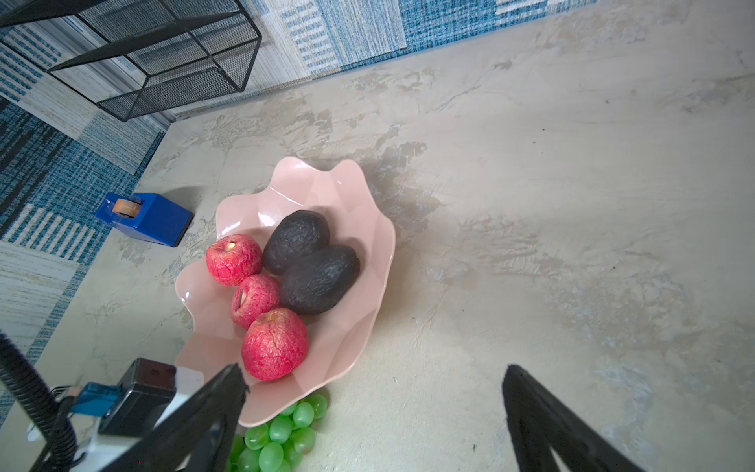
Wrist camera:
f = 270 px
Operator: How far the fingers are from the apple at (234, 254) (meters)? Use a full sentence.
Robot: From the fingertips, the distance to the apple at (234, 254) comes to 0.239 m.
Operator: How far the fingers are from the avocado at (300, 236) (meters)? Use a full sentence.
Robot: From the fingertips, the distance to the avocado at (300, 236) comes to 0.205 m.
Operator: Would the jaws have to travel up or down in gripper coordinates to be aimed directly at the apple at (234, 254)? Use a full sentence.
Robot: For pointing at the apple at (234, 254), the required vertical shift in the gripper's own frame is down.
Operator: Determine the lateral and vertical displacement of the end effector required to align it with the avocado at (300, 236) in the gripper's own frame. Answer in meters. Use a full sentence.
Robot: The sideways and vertical offset from the gripper's axis to the avocado at (300, 236) is 0.074 m left and 0.042 m down.
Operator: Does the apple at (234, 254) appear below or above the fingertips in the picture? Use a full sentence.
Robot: In the picture, the apple at (234, 254) is above the fingertips.
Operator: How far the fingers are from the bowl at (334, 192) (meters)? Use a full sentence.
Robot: From the fingertips, the distance to the bowl at (334, 192) comes to 0.246 m.
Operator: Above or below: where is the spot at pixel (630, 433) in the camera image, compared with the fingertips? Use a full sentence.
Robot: The spot at pixel (630, 433) appears below the fingertips in the camera image.
